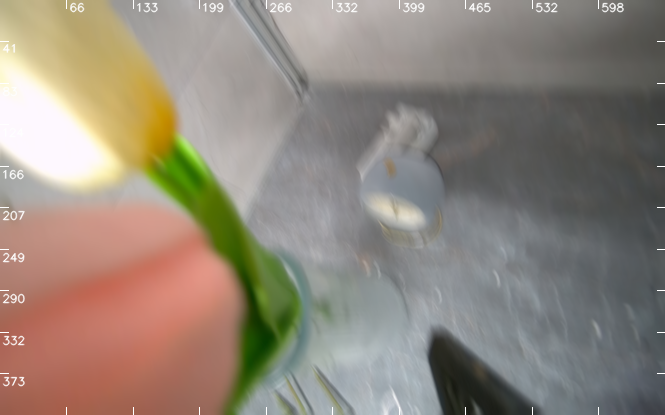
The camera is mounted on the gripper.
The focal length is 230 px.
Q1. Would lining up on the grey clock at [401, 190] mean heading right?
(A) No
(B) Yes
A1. (B) Yes

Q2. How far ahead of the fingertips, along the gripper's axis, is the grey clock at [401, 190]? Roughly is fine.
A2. 5in

